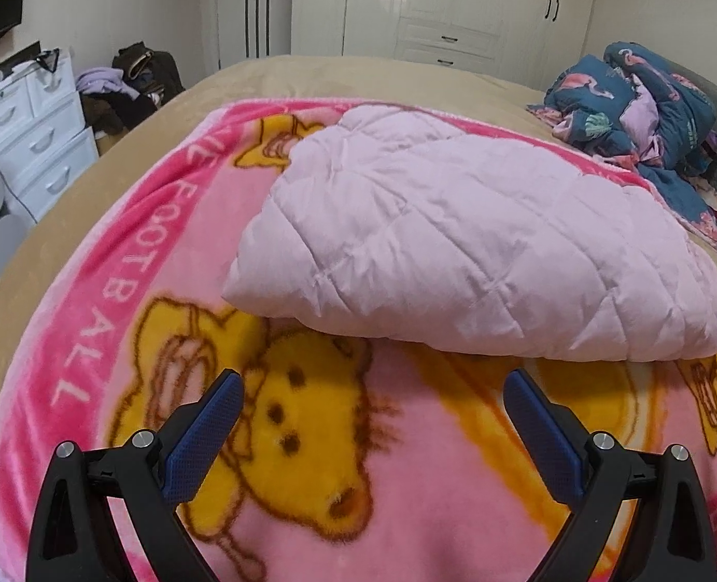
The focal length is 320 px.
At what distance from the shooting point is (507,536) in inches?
5.71

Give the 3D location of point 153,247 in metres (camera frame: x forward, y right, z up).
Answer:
(0.287, -0.219, 0.045)

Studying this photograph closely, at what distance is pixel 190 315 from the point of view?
0.240 m

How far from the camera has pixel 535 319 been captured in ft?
0.595

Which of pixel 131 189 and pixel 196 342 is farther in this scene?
pixel 131 189

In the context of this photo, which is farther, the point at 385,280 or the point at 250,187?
the point at 250,187

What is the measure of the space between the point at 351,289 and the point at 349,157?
135mm

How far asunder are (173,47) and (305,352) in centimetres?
294.6

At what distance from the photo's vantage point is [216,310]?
24.7 centimetres

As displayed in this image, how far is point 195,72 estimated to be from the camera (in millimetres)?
2223

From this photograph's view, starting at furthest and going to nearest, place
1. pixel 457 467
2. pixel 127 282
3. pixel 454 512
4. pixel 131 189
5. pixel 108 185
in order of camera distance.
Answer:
pixel 108 185 → pixel 131 189 → pixel 127 282 → pixel 457 467 → pixel 454 512

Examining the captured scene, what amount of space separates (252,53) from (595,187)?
3238 mm

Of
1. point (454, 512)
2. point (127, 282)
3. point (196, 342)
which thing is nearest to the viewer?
point (454, 512)

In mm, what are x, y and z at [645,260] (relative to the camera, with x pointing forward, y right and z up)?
(188, 243, 25)

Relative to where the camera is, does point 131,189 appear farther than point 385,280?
Yes

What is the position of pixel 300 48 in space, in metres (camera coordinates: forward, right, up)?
(1.879, -0.458, 1.825)

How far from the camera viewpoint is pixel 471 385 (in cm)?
22.5

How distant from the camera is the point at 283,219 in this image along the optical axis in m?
0.194

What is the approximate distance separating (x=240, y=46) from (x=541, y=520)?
11.447 feet

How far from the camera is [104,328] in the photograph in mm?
217

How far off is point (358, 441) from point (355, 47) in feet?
8.379

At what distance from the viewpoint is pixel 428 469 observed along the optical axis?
7.13 inches

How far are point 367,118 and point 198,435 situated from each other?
0.345 m
